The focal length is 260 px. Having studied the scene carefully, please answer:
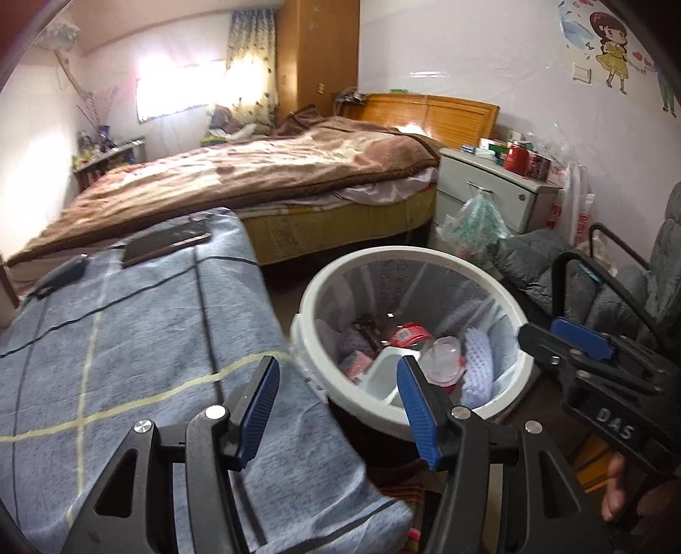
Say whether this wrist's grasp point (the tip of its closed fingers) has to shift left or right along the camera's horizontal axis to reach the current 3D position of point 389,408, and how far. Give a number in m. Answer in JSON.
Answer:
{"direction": "right", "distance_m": 0.037}

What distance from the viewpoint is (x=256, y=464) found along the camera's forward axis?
135 millimetres

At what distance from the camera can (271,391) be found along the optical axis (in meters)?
0.106

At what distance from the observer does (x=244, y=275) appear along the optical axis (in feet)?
0.968

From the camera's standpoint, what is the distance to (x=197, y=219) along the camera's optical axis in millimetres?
392

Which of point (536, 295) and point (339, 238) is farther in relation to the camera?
point (339, 238)

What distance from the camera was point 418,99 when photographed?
1183 mm

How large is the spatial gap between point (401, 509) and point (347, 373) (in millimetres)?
189

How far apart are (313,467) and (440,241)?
37.96 inches

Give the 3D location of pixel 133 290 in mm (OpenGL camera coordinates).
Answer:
(-257, 5, -259)

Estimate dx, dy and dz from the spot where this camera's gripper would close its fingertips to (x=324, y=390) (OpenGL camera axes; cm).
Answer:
(-0.9, -3.7, -5.9)

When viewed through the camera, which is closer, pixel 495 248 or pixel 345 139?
pixel 495 248

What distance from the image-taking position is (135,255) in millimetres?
313

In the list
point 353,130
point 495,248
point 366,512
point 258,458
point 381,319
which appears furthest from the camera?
point 353,130

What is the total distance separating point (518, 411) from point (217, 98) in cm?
315.1

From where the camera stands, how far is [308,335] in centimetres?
22.0

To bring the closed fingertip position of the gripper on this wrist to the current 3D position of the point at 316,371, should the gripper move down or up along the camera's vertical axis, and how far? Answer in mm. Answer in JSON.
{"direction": "down", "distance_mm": 24}

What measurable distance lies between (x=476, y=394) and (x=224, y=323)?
240mm

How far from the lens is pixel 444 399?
0.277 feet

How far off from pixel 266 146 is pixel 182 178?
72.2cm

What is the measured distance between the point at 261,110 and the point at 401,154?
2094 millimetres

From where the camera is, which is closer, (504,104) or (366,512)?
(366,512)

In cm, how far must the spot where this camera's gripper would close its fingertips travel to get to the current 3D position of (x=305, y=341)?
8.7

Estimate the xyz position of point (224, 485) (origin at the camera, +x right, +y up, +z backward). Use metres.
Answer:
(-0.028, -0.047, -0.048)

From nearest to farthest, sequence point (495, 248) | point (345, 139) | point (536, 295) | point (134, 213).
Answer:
point (536, 295), point (495, 248), point (134, 213), point (345, 139)

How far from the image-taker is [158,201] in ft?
2.209

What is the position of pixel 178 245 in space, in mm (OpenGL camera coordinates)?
(-235, 73, -334)
